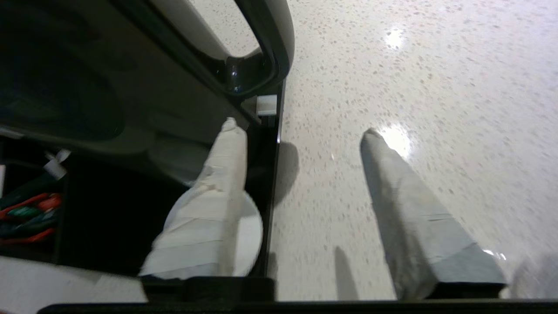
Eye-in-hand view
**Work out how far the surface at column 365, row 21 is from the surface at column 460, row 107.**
About 13.5 centimeters.

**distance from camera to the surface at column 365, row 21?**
About 30.4 centimeters.

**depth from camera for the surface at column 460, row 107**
About 25.4 centimeters.

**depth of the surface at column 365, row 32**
About 30.0 centimeters.

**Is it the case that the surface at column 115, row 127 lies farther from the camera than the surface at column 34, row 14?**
Yes.

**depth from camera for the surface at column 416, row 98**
About 26.7 centimeters.

